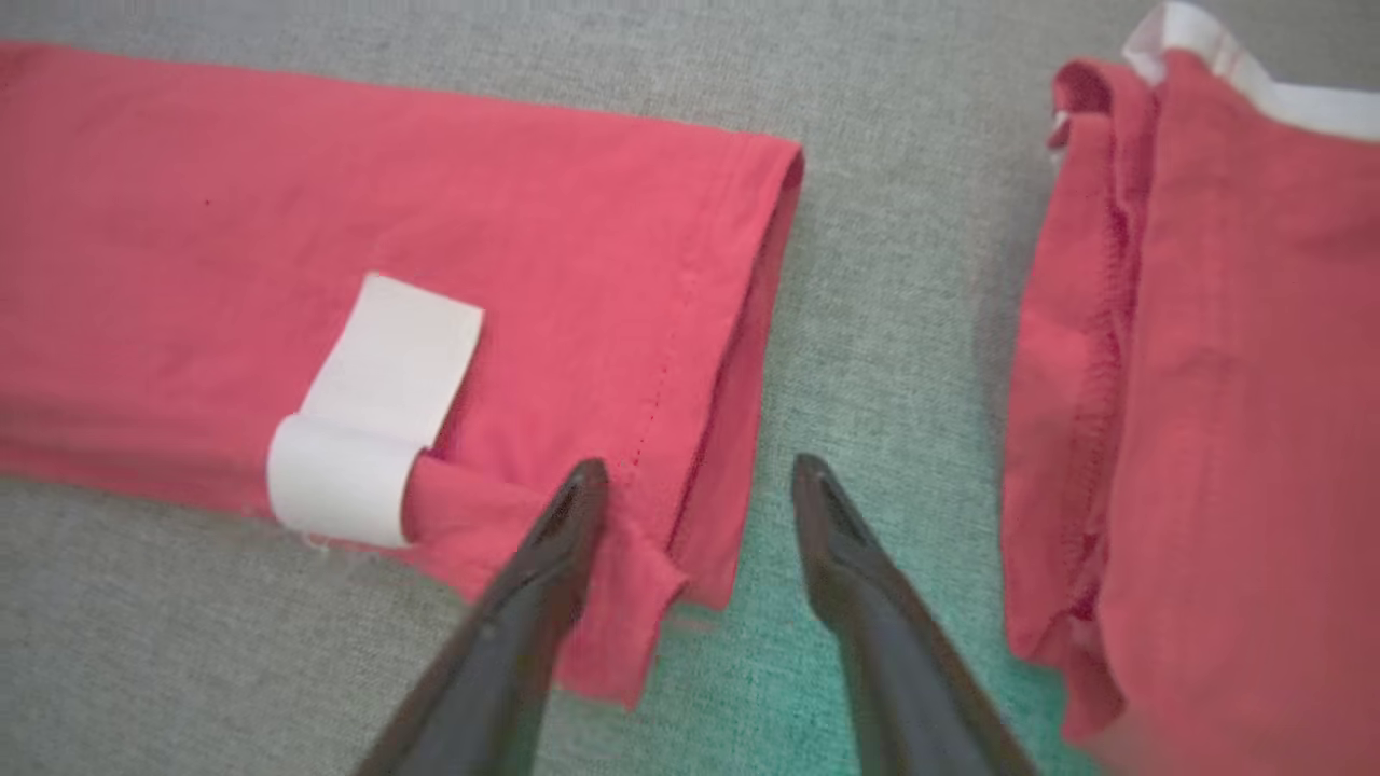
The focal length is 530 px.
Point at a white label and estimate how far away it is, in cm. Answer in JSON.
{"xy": [376, 398], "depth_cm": 11.7}
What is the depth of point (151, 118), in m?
0.139
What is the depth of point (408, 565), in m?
0.118
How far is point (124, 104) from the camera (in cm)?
14.1
